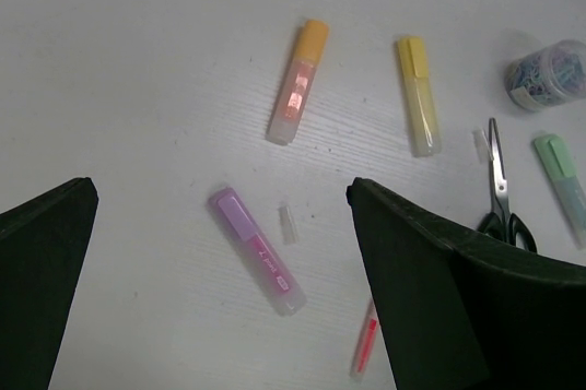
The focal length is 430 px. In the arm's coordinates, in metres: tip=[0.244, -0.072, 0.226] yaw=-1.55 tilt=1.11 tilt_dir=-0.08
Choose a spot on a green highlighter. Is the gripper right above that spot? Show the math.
Green highlighter: at (553, 151)
Going straight down, the gripper lands at: (183, 214)
Error right in the image ≈ 0.363 m
Error up in the image ≈ 0.059 m
Image right, in the arm's axes = (cos(yaw), sin(yaw)) = (cos(-1.55), sin(-1.55)) = (0.021, -1.000)
Image up, in the arm's axes = (-sin(yaw), cos(yaw)) = (1.000, 0.021)
Move = error right × image right + error up × image up = 0.363 × (0.021, -1.000) + 0.059 × (1.000, 0.021) = (0.067, -0.362) m
New position = tip + move = (0.244, -0.072) + (0.067, -0.362) = (0.311, -0.434) m
Length of the move = √(0.067² + (-0.362)²) = 0.368 m
Lined up (within 0.02 m)? 0.368 ≥ 0.02, so no
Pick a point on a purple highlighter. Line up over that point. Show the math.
Purple highlighter: at (288, 297)
Going straight down, the gripper lands at: (183, 214)
Error right in the image ≈ 0.087 m
Error up in the image ≈ -0.069 m
Image right, in the arm's axes = (cos(yaw), sin(yaw)) = (cos(-1.55), sin(-1.55)) = (0.021, -1.000)
Image up, in the arm's axes = (-sin(yaw), cos(yaw)) = (1.000, 0.021)
Move = error right × image right + error up × image up = 0.087 × (0.021, -1.000) + (-0.069) × (1.000, 0.021) = (-0.067, -0.088) m
New position = tip + move = (0.244, -0.072) + (-0.067, -0.088) = (0.177, -0.160) m
Length of the move = √((-0.067)² + (-0.088)²) = 0.111 m
Lined up before the move (within 0.02 m)? 0.111 ≥ 0.02, so no
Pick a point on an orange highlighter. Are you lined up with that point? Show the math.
Orange highlighter: at (313, 38)
Going straight down, the gripper lands at: (183, 214)
Error right in the image ≈ 0.114 m
Error up in the image ≈ 0.158 m
Image right, in the arm's axes = (cos(yaw), sin(yaw)) = (cos(-1.55), sin(-1.55)) = (0.021, -1.000)
Image up, in the arm's axes = (-sin(yaw), cos(yaw)) = (1.000, 0.021)
Move = error right × image right + error up × image up = 0.114 × (0.021, -1.000) + 0.158 × (1.000, 0.021) = (0.160, -0.111) m
New position = tip + move = (0.244, -0.072) + (0.160, -0.111) = (0.404, -0.183) m
Length of the move = √(0.160² + (-0.111)²) = 0.195 m
Lined up (within 0.02 m)? 0.195 ≥ 0.02, so no
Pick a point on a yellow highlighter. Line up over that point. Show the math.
Yellow highlighter: at (412, 49)
Going straight down, the gripper lands at: (183, 214)
Error right in the image ≈ 0.215 m
Error up in the image ≈ 0.156 m
Image right, in the arm's axes = (cos(yaw), sin(yaw)) = (cos(-1.55), sin(-1.55)) = (0.021, -1.000)
Image up, in the arm's axes = (-sin(yaw), cos(yaw)) = (1.000, 0.021)
Move = error right × image right + error up × image up = 0.215 × (0.021, -1.000) + 0.156 × (1.000, 0.021) = (0.161, -0.212) m
New position = tip + move = (0.244, -0.072) + (0.161, -0.212) = (0.405, -0.284) m
Length of the move = √(0.161² + (-0.212)²) = 0.266 m
Lined up before the move (within 0.02 m)? 0.266 ≥ 0.02, so no
